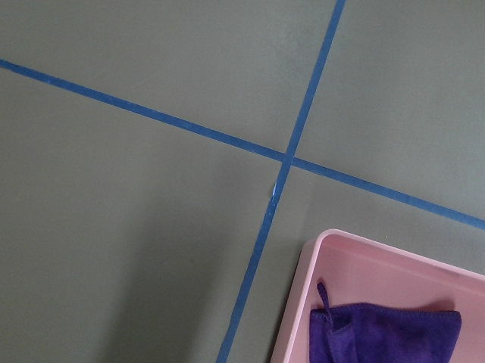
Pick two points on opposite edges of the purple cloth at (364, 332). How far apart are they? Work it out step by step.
Real size ≈ 14.2 cm
Edge pixels: (310, 321), (452, 351)
Size in pixels = sqrt((452 - 310)^2 + (351 - 321)^2) = 145 px
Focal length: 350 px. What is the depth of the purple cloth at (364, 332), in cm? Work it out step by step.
Depth = focal length * real size / size in pixels = 350 * 14.2 / 145 = 34.3 cm
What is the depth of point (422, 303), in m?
0.37
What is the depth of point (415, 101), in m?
0.40
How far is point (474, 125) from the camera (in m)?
0.40
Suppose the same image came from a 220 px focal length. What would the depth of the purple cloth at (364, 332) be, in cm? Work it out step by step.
Depth = focal length * real size / size in pixels = 220 * 14.2 / 145 = 21.5 cm
